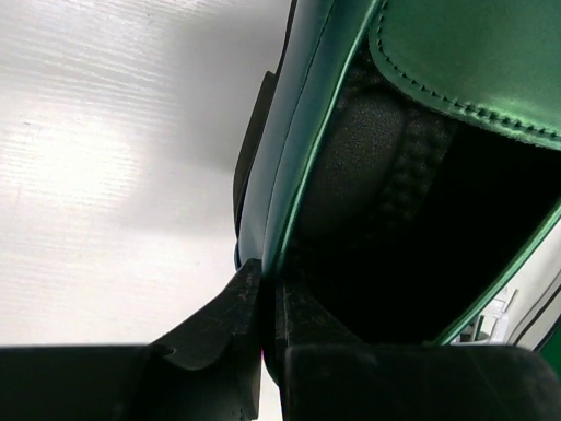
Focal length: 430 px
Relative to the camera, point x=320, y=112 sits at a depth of 0.096 metres.
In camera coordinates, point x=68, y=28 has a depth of 0.215 metres.
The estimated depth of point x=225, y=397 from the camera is 0.062 metres.
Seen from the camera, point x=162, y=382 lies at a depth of 0.042 metres.
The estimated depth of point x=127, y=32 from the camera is 0.219 metres.
